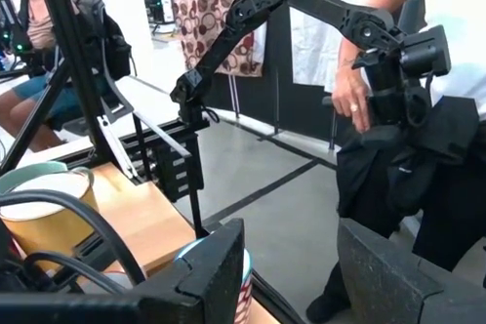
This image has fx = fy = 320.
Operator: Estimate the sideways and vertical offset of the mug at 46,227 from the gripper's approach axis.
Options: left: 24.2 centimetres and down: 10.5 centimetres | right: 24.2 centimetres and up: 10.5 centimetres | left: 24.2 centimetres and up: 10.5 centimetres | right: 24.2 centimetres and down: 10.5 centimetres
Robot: left: 24.2 centimetres and down: 10.5 centimetres
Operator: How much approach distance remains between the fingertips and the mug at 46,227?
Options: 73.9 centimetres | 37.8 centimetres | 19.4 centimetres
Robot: 19.4 centimetres
